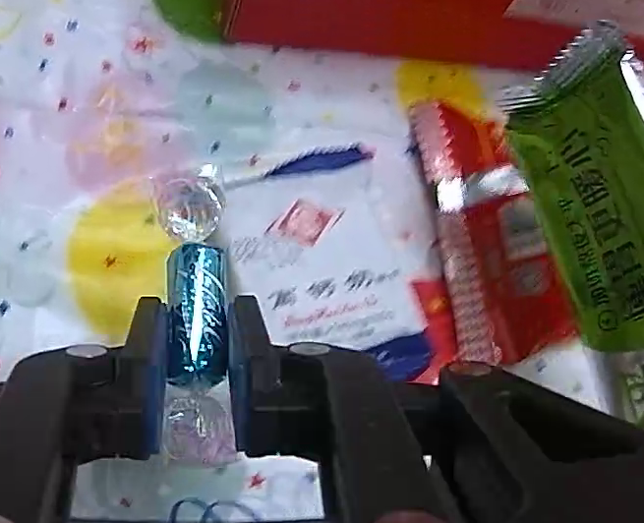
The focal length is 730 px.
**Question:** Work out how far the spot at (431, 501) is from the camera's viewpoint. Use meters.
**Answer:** 0.07 m

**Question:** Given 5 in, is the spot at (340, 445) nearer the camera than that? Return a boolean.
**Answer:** True

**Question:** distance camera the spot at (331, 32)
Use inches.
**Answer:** 11 in

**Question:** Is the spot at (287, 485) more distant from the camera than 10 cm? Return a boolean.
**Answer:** True

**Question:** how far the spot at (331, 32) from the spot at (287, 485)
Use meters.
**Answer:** 0.16 m

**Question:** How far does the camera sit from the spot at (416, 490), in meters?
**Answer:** 0.07 m

